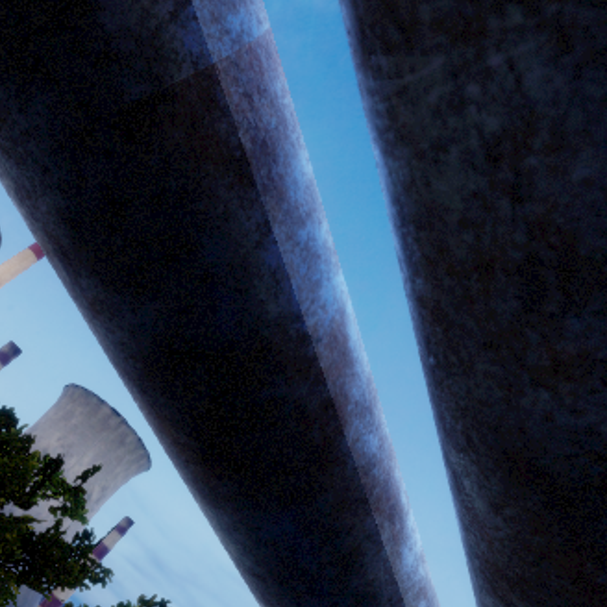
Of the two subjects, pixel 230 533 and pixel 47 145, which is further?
pixel 230 533

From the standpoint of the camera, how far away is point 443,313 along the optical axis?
0.72 meters

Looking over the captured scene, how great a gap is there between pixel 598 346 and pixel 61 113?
2.61ft

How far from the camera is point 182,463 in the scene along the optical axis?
4.49 feet

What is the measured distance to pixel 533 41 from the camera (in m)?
0.48

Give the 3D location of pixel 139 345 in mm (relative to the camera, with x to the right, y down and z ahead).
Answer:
(-325, 87, 1146)

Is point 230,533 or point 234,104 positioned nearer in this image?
point 234,104

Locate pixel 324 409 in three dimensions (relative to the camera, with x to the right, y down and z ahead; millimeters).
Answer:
(44, 242, 1292)

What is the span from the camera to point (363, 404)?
140 cm

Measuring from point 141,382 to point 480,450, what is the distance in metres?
0.72

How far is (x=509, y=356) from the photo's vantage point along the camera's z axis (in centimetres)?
66

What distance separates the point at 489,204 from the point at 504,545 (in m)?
0.55

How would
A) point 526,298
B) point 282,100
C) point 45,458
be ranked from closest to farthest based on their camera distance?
1. point 526,298
2. point 282,100
3. point 45,458

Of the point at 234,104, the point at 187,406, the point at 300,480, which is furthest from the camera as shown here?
the point at 300,480

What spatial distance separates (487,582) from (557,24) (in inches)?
35.1

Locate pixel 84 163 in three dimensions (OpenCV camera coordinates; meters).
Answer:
(-0.35, -0.21, 0.96)

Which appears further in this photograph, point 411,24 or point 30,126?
point 30,126

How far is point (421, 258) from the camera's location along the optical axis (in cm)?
71

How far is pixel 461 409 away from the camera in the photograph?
791mm

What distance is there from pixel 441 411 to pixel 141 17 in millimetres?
705

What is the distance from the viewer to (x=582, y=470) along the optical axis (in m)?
0.68

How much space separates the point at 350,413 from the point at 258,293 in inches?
16.3

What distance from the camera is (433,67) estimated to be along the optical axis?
54 cm
